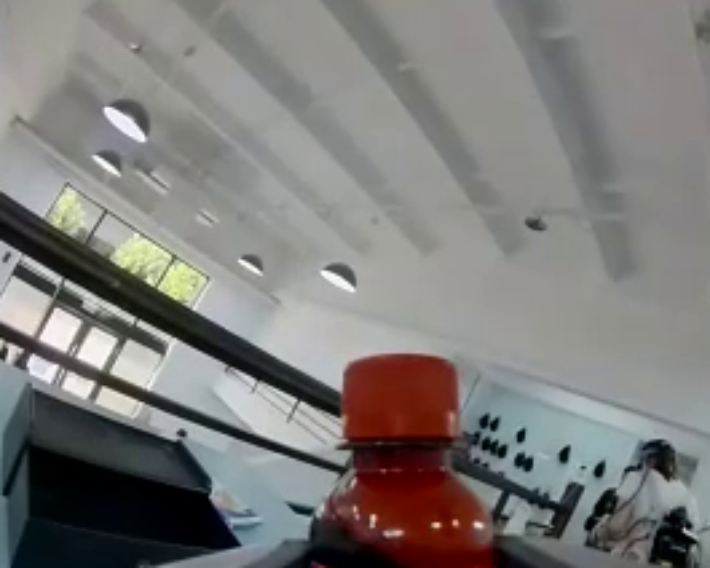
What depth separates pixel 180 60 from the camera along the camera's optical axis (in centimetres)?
468.7

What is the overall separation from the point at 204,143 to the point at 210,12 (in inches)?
93.19

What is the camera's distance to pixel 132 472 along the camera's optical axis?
41.9cm

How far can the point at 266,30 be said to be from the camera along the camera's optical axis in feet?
12.996

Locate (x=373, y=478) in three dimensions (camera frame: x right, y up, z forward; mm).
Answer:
(4, -44, 85)

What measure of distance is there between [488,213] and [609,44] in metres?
2.529

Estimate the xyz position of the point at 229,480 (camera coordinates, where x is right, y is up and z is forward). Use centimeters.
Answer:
(-26.5, -39.4, 75.4)

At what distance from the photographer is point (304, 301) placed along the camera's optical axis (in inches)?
301.51

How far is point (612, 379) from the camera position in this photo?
12.105ft

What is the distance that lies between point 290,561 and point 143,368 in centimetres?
748.1

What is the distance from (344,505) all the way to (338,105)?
16.198 ft

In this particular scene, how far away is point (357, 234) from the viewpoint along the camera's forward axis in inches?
266.54

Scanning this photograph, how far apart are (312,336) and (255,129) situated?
3.505m

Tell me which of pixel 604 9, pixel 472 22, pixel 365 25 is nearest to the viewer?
pixel 604 9

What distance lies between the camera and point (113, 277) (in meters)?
0.842

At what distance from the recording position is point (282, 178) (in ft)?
19.654

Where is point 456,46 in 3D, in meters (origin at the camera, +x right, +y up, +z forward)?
(0.783, 1.960, 3.085)

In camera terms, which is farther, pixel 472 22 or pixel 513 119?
pixel 513 119

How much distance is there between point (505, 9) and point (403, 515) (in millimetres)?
3034

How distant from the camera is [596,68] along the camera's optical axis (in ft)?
8.058

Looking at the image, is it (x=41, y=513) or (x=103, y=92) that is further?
(x=103, y=92)

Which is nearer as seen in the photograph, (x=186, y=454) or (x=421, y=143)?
(x=186, y=454)

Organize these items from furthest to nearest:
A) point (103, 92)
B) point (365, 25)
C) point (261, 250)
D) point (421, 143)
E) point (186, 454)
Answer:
point (261, 250)
point (103, 92)
point (421, 143)
point (365, 25)
point (186, 454)
